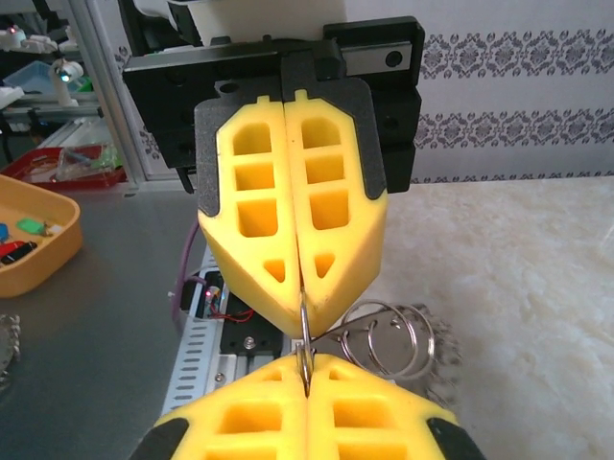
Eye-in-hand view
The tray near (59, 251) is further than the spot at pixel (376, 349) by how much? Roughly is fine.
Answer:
The tray near (59, 251) is farther by 10 cm.
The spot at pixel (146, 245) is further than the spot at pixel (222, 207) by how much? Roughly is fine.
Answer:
The spot at pixel (146, 245) is farther by 48 cm.
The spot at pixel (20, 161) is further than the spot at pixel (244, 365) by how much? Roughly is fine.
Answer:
The spot at pixel (20, 161) is farther by 35 cm.
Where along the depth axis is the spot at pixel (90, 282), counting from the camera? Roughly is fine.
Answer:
It's about 52 cm away.
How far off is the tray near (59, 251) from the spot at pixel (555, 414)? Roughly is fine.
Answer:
That's roughly 63 cm.
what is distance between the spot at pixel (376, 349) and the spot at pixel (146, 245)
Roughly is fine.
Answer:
Best guess: 38 cm.
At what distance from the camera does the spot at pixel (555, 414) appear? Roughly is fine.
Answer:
The spot at pixel (555, 414) sits about 36 cm away.
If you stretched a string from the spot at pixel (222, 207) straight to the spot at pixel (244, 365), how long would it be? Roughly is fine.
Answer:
roughly 35 cm
